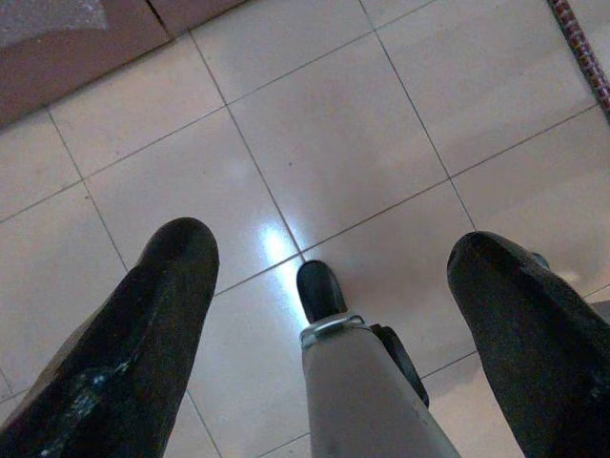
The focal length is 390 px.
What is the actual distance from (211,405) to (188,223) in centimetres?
68.4

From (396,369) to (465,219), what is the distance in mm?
492

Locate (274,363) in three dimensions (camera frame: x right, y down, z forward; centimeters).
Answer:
(-5.5, 24.2, 67.8)

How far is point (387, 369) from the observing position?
0.781 feet

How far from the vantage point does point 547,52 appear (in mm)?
662

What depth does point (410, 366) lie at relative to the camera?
311mm

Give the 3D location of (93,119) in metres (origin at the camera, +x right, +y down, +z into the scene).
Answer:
(-0.382, -0.194, 0.685)

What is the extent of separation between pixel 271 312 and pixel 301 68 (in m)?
0.437

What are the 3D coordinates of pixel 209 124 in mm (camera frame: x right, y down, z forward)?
(-173, -183, 681)

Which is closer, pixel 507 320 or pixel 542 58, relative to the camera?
pixel 507 320

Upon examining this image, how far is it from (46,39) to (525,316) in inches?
26.58

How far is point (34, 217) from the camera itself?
2.277 ft

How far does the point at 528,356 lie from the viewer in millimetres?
70

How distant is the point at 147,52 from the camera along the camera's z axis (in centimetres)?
67.9

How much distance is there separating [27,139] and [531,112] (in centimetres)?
90.5

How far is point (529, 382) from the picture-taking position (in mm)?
70

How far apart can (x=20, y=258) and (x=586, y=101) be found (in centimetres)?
105.2

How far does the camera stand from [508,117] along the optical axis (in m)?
0.667

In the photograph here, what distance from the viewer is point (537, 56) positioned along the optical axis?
0.663m
